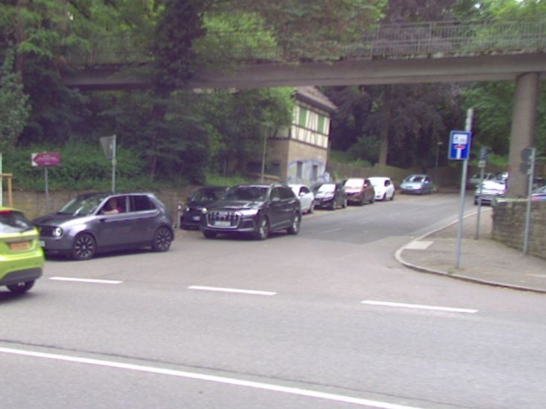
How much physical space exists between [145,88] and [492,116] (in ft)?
119

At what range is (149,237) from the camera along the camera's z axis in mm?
17686

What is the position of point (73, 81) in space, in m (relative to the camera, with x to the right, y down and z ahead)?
(-8.89, -5.38, 32.27)

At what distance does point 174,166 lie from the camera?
3453 centimetres

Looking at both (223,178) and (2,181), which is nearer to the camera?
(2,181)

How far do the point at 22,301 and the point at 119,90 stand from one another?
2426 cm

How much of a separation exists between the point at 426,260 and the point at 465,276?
4.36 metres

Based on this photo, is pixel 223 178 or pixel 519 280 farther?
pixel 223 178

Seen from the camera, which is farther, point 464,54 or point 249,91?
point 249,91

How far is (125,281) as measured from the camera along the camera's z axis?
13.1m

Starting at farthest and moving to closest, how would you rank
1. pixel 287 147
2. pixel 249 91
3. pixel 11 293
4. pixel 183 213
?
1. pixel 287 147
2. pixel 249 91
3. pixel 183 213
4. pixel 11 293

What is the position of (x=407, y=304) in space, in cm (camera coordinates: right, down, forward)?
(184, 137, 1105)

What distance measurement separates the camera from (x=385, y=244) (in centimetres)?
2524

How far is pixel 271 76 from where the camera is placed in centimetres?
3246

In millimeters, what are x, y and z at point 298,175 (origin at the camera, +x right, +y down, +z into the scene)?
(1416, -1740, 46835)

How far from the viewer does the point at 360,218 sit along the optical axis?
36.7 metres

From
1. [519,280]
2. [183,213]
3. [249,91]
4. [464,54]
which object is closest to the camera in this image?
[519,280]

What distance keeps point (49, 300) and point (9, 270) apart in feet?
4.28

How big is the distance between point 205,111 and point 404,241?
11796 millimetres

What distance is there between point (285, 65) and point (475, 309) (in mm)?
16831

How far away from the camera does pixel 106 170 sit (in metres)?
26.3

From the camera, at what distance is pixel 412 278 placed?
15936 millimetres

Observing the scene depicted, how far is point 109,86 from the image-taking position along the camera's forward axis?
3246cm
